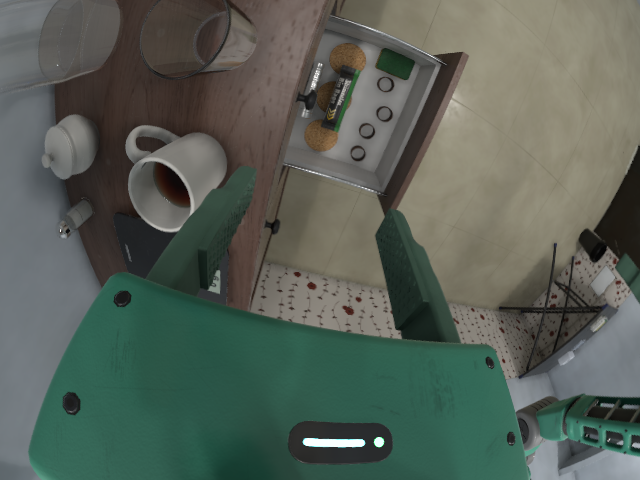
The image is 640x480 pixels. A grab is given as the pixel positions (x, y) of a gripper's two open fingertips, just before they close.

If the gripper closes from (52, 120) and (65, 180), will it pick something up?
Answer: Yes

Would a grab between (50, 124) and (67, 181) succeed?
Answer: Yes

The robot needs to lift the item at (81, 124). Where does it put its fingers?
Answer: [[53, 122], [68, 180]]

